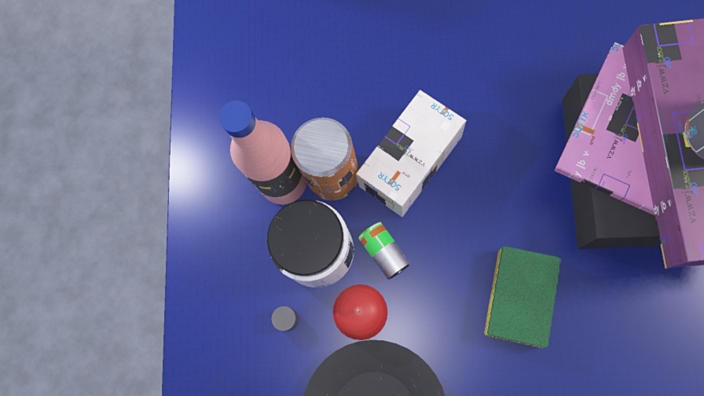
From where the picture was taken, the bottle at (262, 154) is about 24 in away.
The actual distance between the sponge at (522, 297) and the bottle at (262, 154) is close to 13 in.
The distance separating the cap at (285, 318) and the box at (411, 153) is roughly 9 in.
When the spot at (661, 167) and the cap at (285, 318) are compared by camera distance, the farther is the cap at (285, 318).
In camera coordinates, the box at (411, 153) has a depth of 28 in.
The range from the camera to the spot at (294, 362) is 29 in.
In this image, the depth of the sponge at (522, 297) is roughly 28 in.
